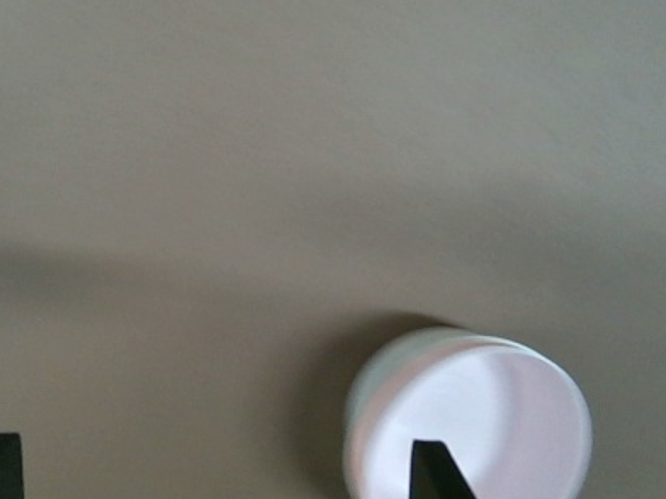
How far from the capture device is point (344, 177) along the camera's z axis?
13.07 inches

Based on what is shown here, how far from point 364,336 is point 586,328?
123 mm

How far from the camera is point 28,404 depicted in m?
0.321

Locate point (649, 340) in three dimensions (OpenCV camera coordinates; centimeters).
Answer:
(17.3, 5.0, 38.5)

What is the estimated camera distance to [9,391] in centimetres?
31.8

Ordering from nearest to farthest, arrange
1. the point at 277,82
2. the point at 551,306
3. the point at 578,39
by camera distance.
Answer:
the point at 277,82 < the point at 578,39 < the point at 551,306

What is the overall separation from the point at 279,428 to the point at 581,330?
17.2 centimetres

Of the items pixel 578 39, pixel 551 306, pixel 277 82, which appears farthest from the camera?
pixel 551 306

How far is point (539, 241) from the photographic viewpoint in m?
0.359

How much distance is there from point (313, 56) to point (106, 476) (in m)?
0.240

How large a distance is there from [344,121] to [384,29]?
0.048 metres

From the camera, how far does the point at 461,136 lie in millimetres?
339

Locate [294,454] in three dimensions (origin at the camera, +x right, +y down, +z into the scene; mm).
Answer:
(-21, 110, 358)

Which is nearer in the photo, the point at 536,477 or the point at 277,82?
the point at 277,82

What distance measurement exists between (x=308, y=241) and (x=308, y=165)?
0.039 m

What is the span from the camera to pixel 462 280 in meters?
0.355

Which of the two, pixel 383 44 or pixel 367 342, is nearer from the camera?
pixel 383 44

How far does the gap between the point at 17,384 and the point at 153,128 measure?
0.481ft

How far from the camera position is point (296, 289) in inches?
13.34

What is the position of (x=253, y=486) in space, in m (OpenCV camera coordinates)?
(-0.043, 0.128, 0.357)

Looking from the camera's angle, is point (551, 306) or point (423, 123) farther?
point (551, 306)

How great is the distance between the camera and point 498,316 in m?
0.363

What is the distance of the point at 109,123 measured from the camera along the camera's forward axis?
0.302 meters
